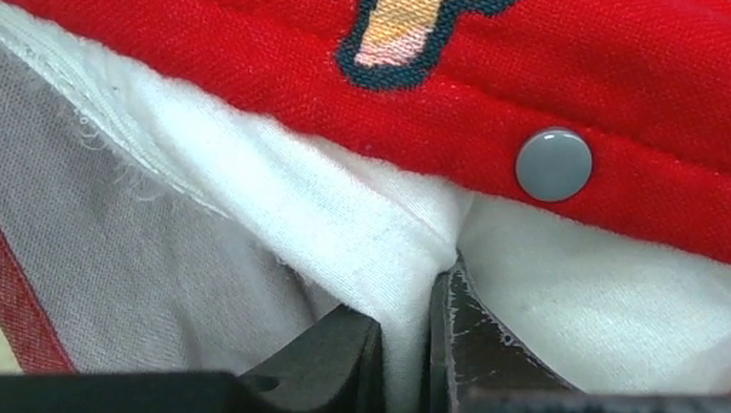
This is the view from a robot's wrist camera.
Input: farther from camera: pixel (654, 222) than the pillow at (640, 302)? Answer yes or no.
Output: No.
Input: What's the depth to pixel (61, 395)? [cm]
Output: 4
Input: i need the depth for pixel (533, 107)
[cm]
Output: 11
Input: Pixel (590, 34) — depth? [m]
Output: 0.10
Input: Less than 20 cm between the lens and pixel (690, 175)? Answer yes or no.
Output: Yes.
